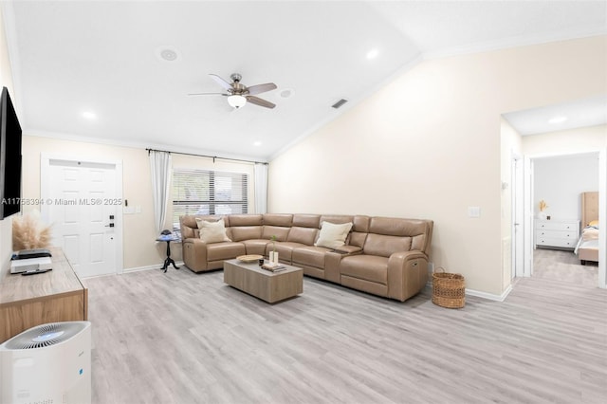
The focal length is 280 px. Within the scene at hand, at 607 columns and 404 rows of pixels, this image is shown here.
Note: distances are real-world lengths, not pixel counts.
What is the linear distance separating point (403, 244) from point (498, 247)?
3.60 ft

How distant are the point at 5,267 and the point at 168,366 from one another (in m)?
1.41

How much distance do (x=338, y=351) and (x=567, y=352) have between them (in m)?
1.86

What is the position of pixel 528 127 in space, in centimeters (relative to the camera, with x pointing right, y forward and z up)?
(324, 396, 107)

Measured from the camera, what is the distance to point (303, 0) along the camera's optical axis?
2.73 metres

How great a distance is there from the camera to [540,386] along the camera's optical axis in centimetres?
183

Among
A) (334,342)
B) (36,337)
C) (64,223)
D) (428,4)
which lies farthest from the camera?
(64,223)

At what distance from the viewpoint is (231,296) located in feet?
11.8

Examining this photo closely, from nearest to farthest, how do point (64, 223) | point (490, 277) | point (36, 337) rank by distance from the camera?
point (36, 337), point (490, 277), point (64, 223)

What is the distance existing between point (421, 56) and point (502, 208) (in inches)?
92.3

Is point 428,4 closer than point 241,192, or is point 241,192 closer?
point 428,4

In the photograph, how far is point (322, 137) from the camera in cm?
548

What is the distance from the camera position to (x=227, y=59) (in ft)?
10.8

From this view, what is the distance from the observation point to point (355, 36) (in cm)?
328

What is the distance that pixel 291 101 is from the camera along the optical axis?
446 cm

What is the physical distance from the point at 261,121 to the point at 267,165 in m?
1.97

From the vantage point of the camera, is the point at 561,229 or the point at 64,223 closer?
the point at 64,223

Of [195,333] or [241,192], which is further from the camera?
[241,192]

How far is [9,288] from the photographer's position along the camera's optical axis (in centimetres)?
168

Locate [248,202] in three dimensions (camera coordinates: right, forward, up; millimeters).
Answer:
(-1340, 6652, -11)

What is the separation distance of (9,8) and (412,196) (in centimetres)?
472

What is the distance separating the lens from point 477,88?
3514mm

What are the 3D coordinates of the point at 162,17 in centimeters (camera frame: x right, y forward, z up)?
(-135, 264, 177)
